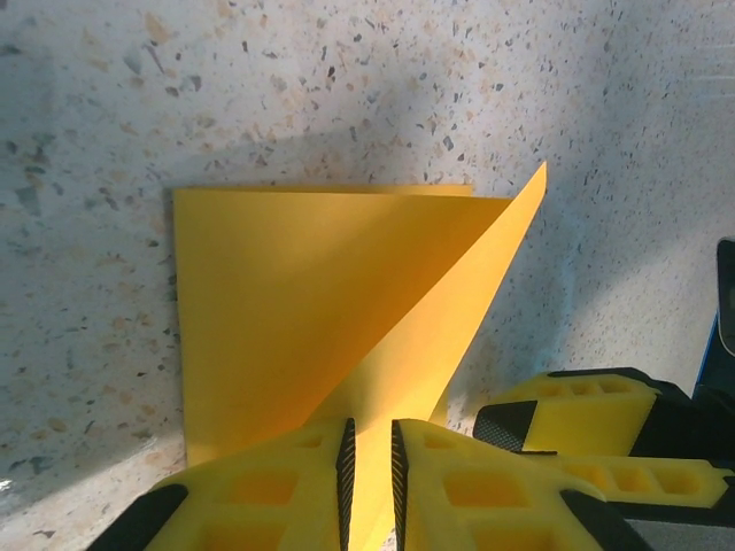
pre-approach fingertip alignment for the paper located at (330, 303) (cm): left 1; up 2
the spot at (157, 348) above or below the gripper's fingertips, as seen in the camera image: above
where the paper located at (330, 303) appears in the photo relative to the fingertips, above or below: above
